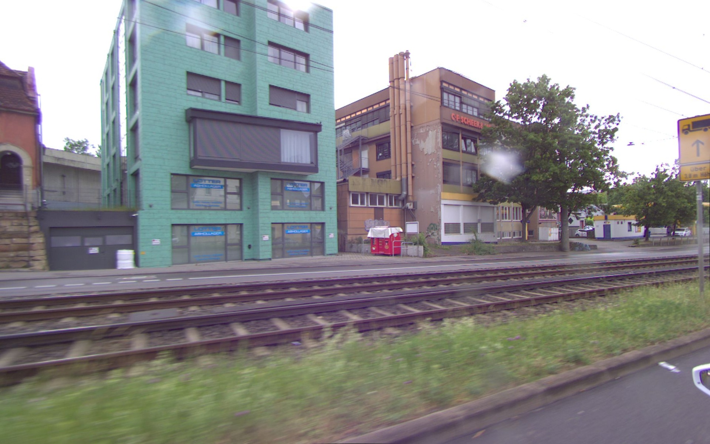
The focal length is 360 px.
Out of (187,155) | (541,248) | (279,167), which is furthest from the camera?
(541,248)

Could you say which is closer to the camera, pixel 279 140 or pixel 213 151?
pixel 213 151

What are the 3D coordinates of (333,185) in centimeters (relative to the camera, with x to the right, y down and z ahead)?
(-188, -285, 2798)

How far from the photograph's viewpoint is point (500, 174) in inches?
1239

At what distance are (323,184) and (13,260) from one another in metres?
17.7

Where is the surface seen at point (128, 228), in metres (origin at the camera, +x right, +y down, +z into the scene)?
(-13.36, 0.18, 21.19)

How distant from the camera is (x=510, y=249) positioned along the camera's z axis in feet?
96.4

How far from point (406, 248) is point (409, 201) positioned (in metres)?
9.89

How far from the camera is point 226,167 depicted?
23880 millimetres

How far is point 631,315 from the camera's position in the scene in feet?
18.6

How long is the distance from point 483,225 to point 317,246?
19.9 metres

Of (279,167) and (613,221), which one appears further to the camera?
(613,221)

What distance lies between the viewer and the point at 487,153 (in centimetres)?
3305

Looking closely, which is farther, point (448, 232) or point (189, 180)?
point (448, 232)

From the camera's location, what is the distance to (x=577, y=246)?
112ft

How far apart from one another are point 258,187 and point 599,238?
150 feet

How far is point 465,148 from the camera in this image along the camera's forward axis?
41862mm

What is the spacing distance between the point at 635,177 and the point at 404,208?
1179 inches

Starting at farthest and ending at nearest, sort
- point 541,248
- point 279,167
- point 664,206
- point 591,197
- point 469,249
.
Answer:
point 664,206, point 591,197, point 541,248, point 469,249, point 279,167

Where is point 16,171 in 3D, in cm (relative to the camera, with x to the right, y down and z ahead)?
(-2079, -314, 2218)

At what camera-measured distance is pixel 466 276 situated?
1131 cm

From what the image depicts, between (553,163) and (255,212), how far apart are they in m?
23.2

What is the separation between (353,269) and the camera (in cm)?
1471
